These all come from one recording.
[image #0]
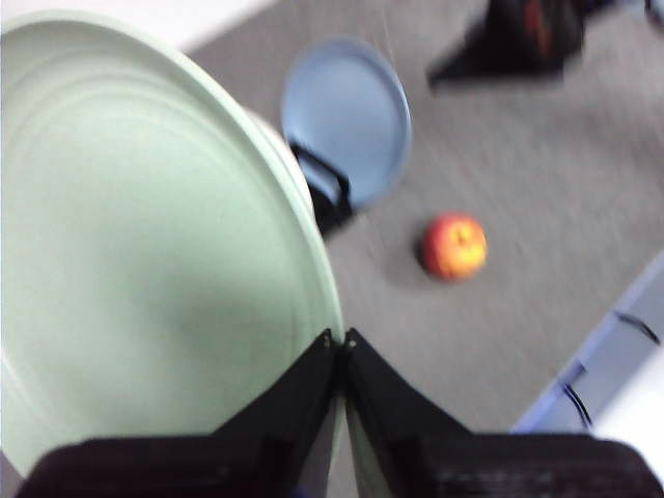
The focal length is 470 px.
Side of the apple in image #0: right.
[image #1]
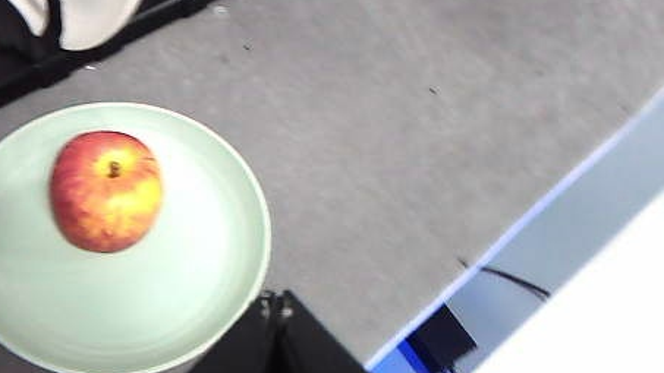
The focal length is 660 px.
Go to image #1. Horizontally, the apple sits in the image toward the left.
